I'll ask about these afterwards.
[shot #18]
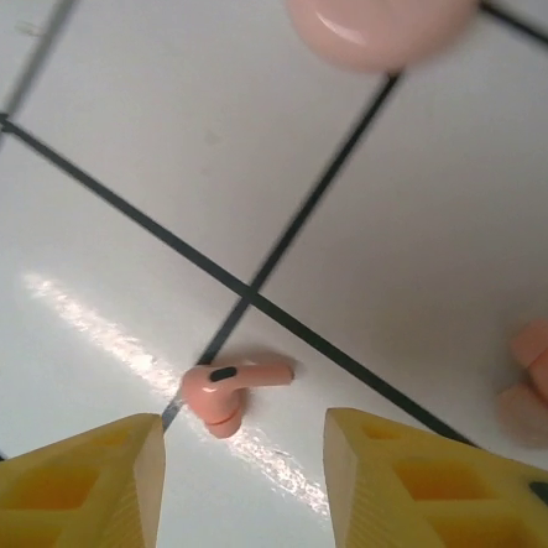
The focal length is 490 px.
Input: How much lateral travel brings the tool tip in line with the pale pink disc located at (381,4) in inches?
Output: 1.3in right
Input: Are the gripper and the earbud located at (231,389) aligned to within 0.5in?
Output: Nope
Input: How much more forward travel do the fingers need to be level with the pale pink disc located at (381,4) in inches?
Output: 2.4in
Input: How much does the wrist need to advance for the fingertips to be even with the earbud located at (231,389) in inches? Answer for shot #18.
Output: 1.5in
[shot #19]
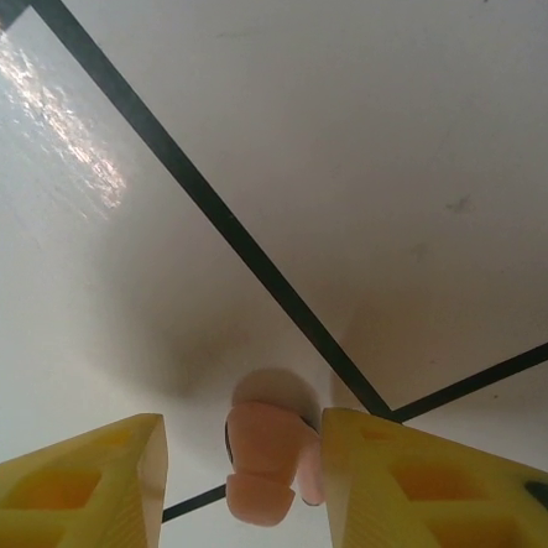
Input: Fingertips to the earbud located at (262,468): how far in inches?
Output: 0.3in
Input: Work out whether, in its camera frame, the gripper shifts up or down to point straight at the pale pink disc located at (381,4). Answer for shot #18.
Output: Up
